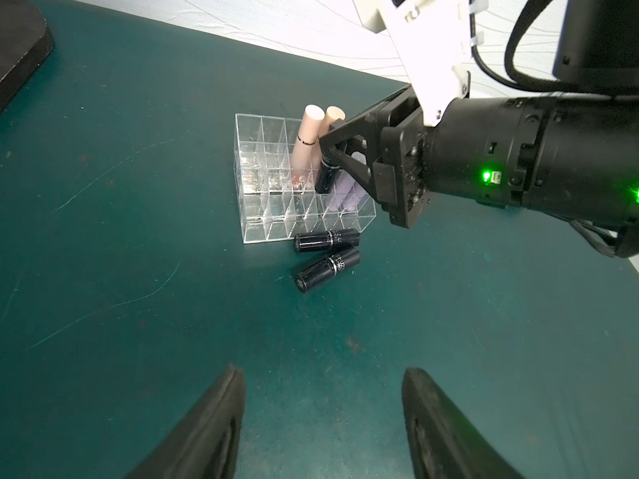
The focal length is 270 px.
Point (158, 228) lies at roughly 256 mm from the camera.
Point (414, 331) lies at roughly 292 mm from the camera.
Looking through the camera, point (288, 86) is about 413 mm away.
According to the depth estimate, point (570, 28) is 109 mm from the camera.
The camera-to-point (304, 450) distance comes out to 216 mm.
